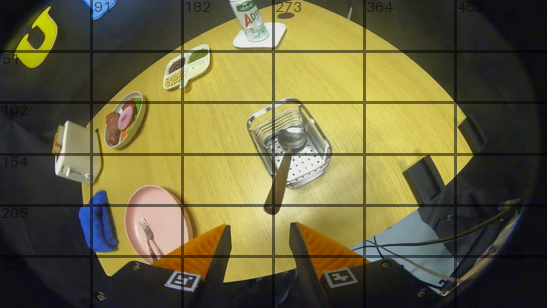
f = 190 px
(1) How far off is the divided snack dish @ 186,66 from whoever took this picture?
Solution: approximately 45.7 cm
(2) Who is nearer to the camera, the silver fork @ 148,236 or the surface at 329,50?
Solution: the silver fork @ 148,236
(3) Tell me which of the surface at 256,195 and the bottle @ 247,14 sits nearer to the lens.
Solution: the surface at 256,195
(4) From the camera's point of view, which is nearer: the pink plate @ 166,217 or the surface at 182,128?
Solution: the pink plate @ 166,217
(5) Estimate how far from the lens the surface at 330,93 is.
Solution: approximately 33.4 cm
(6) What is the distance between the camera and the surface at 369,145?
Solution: approximately 28.3 cm
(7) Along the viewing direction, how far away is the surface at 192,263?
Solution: approximately 8.1 cm
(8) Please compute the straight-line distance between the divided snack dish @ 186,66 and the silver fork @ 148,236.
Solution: approximately 51.6 cm
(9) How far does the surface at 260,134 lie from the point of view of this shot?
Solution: approximately 28.6 cm
